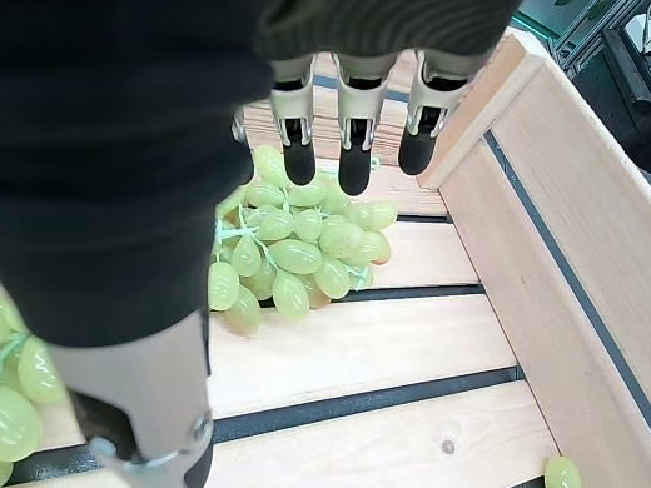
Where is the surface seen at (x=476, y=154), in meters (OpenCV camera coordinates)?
(0.131, -0.077, 0.361)

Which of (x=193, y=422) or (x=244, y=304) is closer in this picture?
(x=193, y=422)

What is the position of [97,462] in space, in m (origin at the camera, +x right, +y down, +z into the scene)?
(-0.104, 0.099, 0.167)

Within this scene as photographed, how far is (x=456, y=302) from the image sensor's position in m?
0.319

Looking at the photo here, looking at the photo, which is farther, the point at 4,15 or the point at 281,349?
the point at 281,349

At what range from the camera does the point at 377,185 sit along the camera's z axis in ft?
1.198

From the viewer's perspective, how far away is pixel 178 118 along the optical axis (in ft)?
0.152

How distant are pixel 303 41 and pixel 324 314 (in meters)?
0.209

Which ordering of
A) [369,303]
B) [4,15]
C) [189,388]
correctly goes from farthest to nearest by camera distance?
[369,303]
[189,388]
[4,15]

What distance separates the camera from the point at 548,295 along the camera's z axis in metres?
0.291

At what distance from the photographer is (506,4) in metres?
0.072

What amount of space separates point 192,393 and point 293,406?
166 millimetres

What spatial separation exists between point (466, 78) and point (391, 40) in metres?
0.062

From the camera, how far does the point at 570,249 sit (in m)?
0.281

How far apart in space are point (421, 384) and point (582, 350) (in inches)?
4.32

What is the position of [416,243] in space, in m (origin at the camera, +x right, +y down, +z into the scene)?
(0.077, 0.000, 0.340)

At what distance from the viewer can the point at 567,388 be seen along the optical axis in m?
0.271

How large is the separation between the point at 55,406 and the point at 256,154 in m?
0.183

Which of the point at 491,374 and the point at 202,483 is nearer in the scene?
the point at 202,483

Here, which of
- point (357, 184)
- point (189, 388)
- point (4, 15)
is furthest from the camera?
point (357, 184)

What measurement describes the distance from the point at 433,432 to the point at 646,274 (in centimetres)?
15.7

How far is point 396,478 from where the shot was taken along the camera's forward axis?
0.217 metres

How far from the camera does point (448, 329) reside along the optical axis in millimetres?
299
